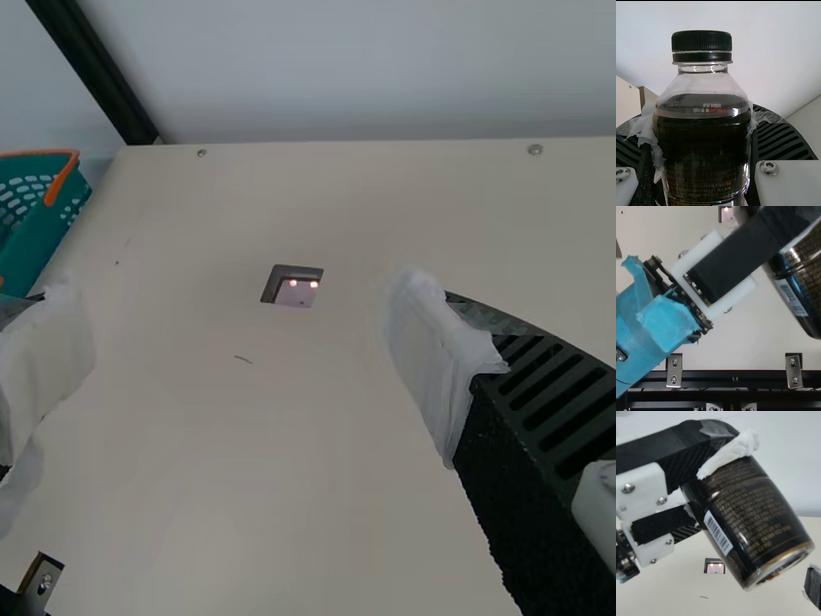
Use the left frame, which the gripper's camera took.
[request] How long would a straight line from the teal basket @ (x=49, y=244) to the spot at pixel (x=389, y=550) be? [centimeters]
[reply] 59.7 centimeters
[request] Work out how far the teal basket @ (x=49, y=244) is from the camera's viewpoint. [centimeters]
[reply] 69.4 centimeters
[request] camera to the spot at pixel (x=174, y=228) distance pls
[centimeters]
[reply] 66.0 centimeters
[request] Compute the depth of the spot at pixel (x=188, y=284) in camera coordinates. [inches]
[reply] 23.7 inches
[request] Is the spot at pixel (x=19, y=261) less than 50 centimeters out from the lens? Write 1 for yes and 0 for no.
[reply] 0
